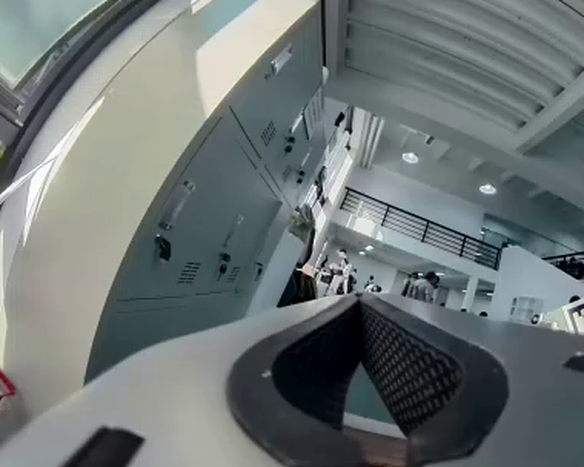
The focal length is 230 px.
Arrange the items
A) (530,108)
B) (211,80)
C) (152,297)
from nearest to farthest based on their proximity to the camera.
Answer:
(211,80) < (152,297) < (530,108)

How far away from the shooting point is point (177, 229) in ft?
1.703

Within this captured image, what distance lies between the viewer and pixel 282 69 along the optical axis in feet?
1.782

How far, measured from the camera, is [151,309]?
54.4 centimetres

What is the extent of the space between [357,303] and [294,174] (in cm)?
98.8

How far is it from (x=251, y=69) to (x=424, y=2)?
1477 millimetres

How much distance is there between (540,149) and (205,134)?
8.352 ft

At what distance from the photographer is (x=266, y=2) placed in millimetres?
496

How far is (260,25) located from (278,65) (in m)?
0.124

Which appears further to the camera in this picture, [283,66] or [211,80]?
[283,66]

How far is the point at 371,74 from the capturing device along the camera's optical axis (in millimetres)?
1701

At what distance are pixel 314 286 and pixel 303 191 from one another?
1.009 meters

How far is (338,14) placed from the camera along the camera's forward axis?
45.70 inches

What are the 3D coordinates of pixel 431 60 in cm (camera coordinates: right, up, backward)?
(102.6, 132.3, -125.1)

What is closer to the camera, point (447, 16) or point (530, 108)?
point (447, 16)

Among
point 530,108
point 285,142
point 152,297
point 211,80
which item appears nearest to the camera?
point 211,80

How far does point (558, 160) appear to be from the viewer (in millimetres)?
1170

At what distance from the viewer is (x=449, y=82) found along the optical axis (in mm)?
1329

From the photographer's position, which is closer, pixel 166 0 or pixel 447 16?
pixel 166 0

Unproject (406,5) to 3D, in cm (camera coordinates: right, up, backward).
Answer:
(68.3, 150.4, -94.6)

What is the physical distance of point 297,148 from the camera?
3.045 ft

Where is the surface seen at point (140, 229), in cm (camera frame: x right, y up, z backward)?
(-28.2, -0.2, -42.1)

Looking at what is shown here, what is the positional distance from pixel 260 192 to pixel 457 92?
1885mm
